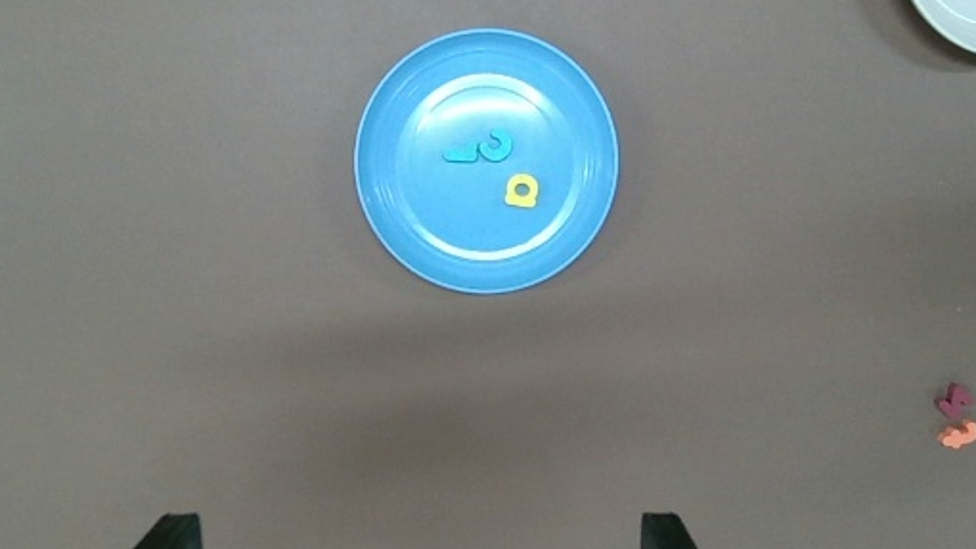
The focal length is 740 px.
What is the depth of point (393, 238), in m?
0.568
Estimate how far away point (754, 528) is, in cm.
62.8
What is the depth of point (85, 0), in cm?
55.0
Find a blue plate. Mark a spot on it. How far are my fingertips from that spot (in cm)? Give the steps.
Where the fingertips would meet: at (424, 529), depth ≈ 16.4 cm
Blue plate: at (488, 140), depth ≈ 57.0 cm
Forward = object depth - fingertip depth = 57.0 - 16.4 = 40.6 cm
Right of the fingertips ≈ 2.4 cm
Down from the fingertips ≈ -14.6 cm
Total distance = √(forward² + right² + down²) = √(40.6² + 2.4² + (-14.6)²) = 43.2 cm
